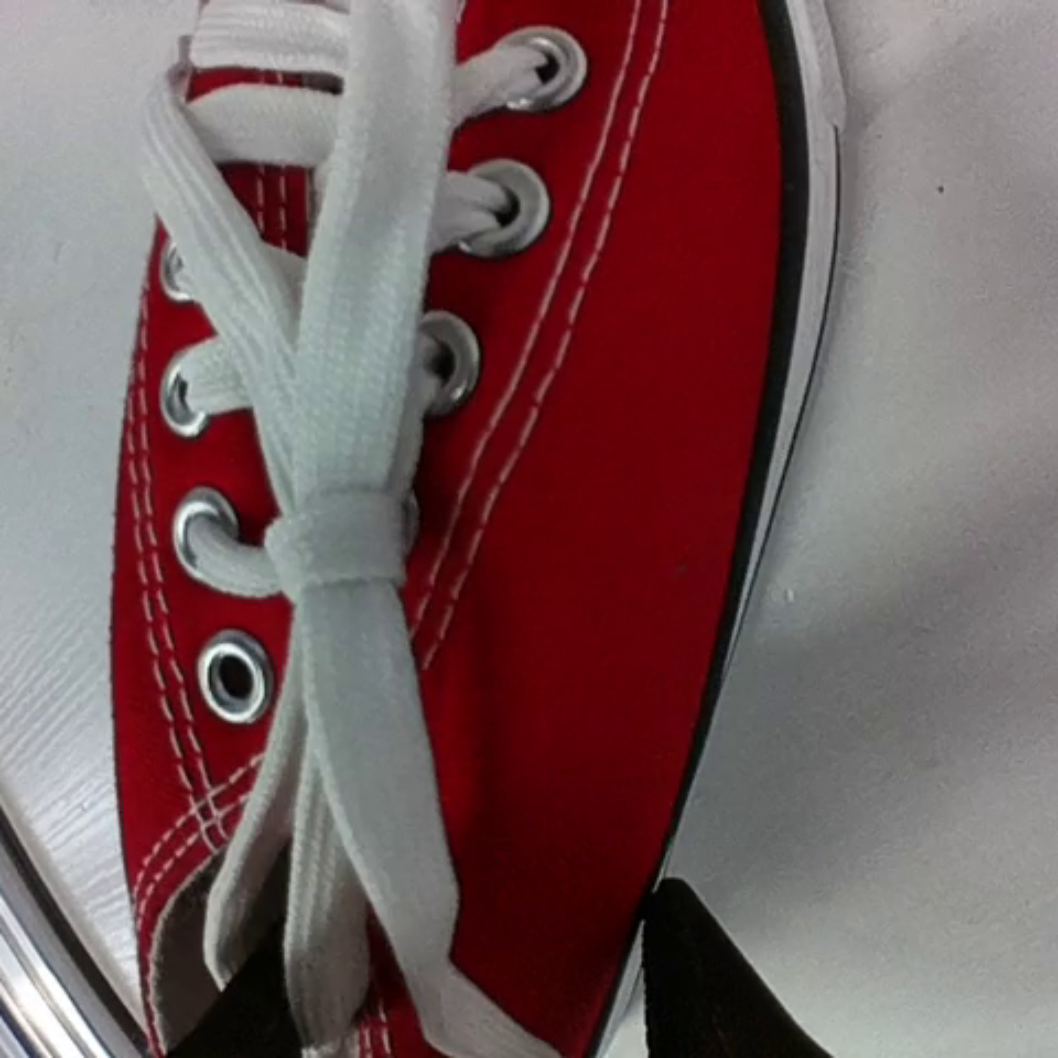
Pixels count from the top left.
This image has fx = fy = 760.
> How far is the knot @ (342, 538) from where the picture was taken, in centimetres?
~6.4 centimetres
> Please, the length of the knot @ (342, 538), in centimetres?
~1.2 centimetres
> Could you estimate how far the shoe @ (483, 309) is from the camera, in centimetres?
~7.2 centimetres
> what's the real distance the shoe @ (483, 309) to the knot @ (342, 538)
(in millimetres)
~27 millimetres
